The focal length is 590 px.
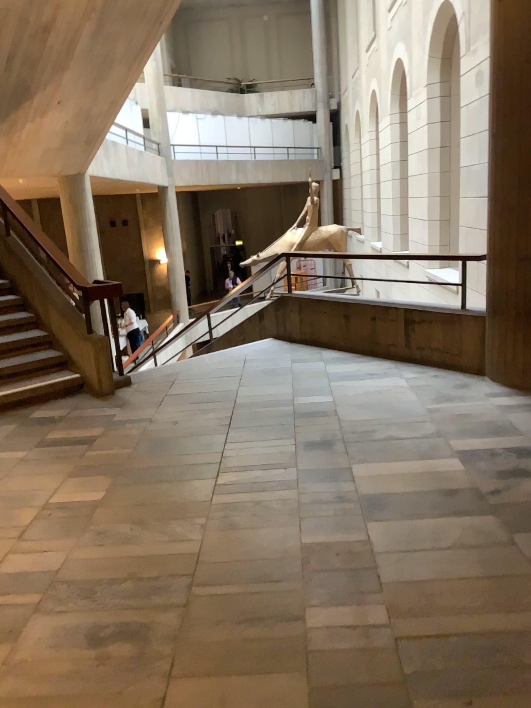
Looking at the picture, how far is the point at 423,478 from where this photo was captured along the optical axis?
3.06 m

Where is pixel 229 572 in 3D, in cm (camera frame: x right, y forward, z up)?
(-14, 240, -92)

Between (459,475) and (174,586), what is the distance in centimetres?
156

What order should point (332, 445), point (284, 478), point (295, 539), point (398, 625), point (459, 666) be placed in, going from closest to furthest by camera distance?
1. point (459, 666)
2. point (398, 625)
3. point (295, 539)
4. point (284, 478)
5. point (332, 445)

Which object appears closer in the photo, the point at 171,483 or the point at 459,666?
the point at 459,666

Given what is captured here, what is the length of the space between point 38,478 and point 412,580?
7.01 ft

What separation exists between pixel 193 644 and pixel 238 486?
1127 mm

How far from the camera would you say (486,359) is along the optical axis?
14.6 ft

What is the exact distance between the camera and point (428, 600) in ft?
7.08

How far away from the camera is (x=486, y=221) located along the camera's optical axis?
167 inches

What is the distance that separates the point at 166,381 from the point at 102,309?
2.61 ft

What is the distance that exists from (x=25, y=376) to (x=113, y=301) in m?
0.93

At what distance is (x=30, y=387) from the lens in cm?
463

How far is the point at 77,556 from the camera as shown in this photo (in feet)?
8.44

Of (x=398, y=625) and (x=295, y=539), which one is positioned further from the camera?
(x=295, y=539)

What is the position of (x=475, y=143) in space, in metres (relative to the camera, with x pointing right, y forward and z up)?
(1.65, 4.59, 1.58)

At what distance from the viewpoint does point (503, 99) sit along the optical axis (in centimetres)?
392

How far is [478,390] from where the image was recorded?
4246mm

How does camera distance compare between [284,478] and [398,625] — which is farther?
[284,478]

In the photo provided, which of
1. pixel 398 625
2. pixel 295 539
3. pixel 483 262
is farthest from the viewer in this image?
pixel 483 262

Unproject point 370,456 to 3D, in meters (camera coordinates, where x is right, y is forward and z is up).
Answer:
(0.60, 3.35, -0.63)

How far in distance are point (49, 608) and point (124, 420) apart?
1.96 m

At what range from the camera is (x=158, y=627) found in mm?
2117
